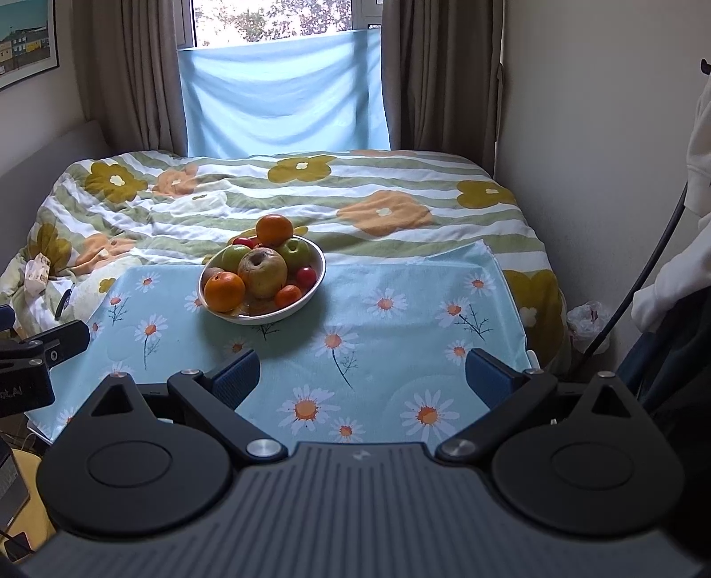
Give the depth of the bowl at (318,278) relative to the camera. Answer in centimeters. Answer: Around 47.4 cm.
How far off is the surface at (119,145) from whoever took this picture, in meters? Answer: Roughly 1.373 m.
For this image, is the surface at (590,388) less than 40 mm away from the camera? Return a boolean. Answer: false
